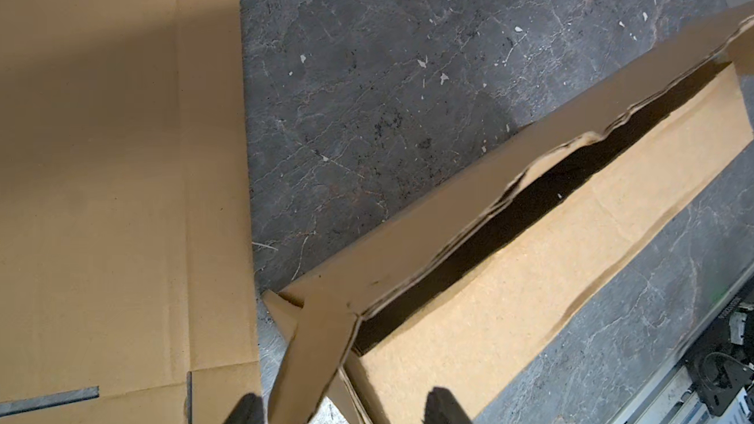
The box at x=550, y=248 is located 4.6 inches from the end effector's fingertips.
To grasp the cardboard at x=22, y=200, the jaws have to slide left.
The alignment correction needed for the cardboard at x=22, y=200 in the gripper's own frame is 7.7 inches to the left and 0.9 inches down.
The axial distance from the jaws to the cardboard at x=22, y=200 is 6.0 inches.
